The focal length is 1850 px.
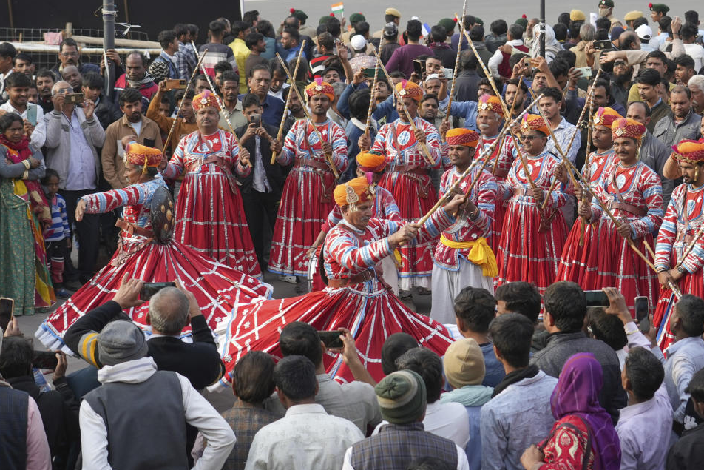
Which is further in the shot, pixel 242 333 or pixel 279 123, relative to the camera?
pixel 279 123

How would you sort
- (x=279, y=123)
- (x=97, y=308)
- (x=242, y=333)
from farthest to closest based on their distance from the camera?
1. (x=279, y=123)
2. (x=242, y=333)
3. (x=97, y=308)

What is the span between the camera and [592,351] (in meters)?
8.63

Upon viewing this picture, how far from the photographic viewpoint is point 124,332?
7672mm

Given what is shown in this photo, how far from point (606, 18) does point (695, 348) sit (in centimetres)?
1819

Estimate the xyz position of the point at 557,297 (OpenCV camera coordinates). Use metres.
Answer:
(1.00, 0.30, 9.03)

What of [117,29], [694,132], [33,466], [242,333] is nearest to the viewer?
[33,466]

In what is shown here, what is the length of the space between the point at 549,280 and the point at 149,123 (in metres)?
4.77

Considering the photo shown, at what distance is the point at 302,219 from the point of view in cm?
1774

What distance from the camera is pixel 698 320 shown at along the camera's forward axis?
9.39 m

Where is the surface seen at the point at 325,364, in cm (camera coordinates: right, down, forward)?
(-15, 76, 1078)

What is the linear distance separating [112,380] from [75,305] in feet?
18.9

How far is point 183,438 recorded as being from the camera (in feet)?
24.9

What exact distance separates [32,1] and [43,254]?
1314cm

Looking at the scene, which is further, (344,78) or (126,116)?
(344,78)

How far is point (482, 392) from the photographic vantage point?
26.8ft

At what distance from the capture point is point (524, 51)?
944 inches

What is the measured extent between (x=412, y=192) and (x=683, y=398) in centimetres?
844

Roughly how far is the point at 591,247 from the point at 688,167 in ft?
6.77

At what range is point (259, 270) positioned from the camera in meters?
17.3

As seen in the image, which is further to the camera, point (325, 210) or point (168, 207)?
point (325, 210)

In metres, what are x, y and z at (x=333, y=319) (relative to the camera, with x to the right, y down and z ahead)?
(-0.11, 0.51, 11.07)

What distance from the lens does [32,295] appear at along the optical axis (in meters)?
16.2
